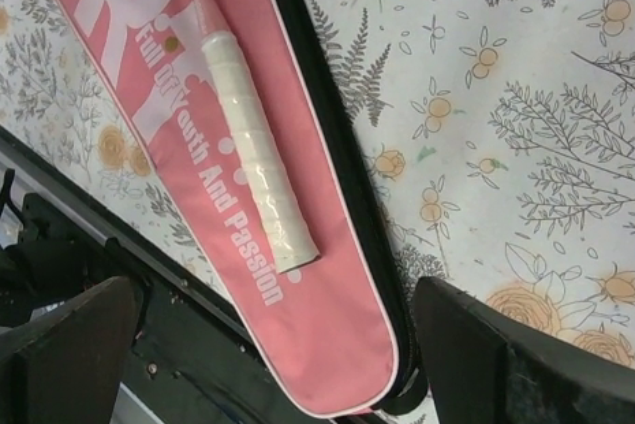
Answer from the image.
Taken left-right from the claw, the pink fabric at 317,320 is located 1.2 in right.
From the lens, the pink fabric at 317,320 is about 13.9 in away.
